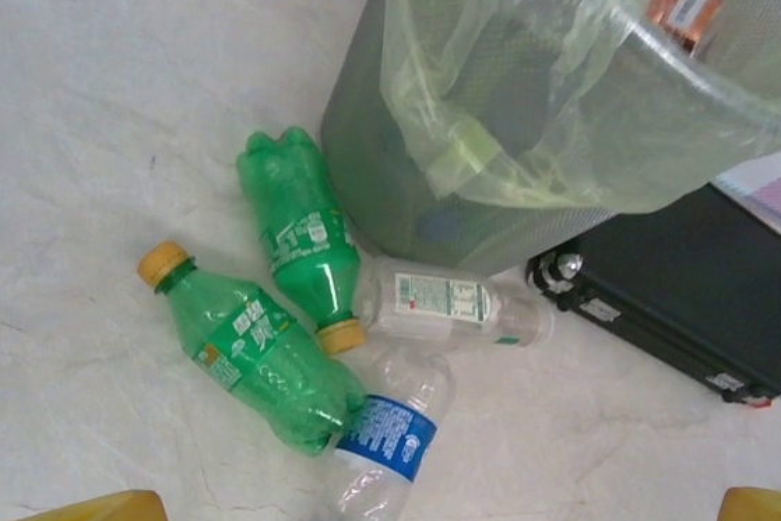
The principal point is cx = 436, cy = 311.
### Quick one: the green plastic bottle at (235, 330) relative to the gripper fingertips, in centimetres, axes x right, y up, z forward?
-11.9, 2.4, 23.0

